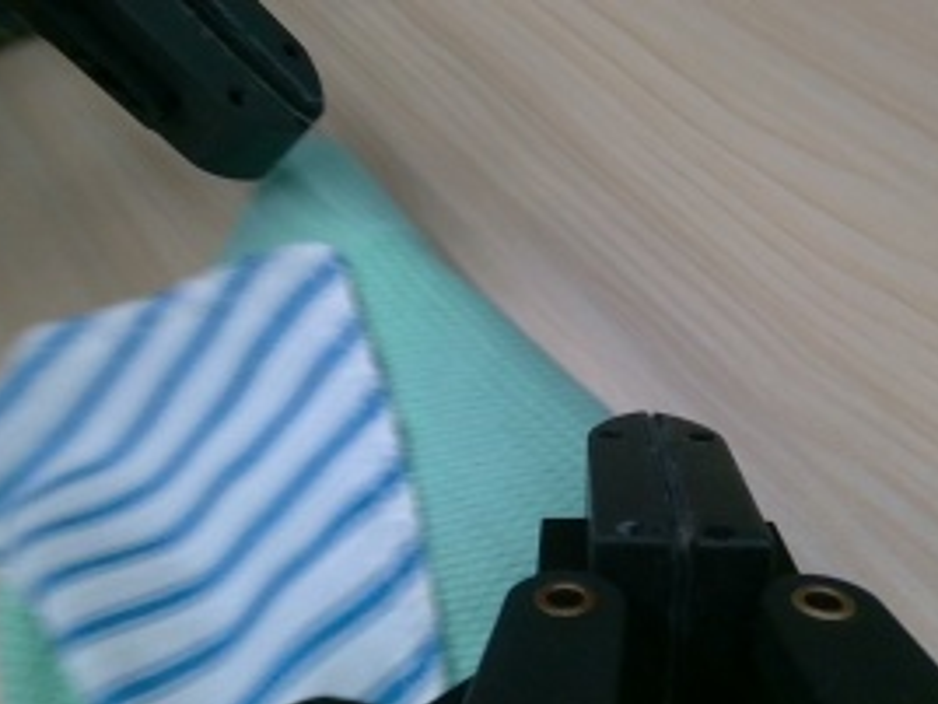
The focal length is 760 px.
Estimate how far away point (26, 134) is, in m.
0.244
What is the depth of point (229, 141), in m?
0.155
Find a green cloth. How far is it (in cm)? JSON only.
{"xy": [498, 415], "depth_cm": 17.6}
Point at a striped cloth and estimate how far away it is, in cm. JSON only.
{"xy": [169, 481], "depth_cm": 17.5}
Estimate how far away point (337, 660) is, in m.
0.151
